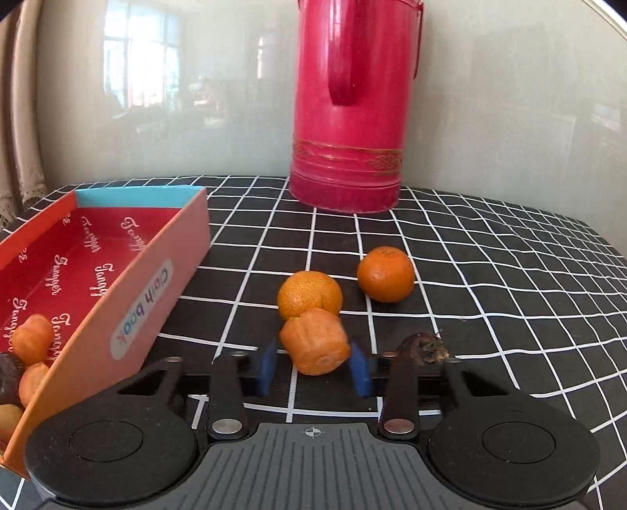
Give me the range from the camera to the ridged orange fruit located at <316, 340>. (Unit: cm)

13.9 cm

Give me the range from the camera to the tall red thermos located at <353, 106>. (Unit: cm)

26.7 cm

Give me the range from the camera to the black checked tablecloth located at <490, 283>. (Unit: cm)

23.0 cm

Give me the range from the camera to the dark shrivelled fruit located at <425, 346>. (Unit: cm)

13.5 cm

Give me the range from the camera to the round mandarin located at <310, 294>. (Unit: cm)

15.8 cm

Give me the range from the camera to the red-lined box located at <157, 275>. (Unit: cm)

15.9 cm

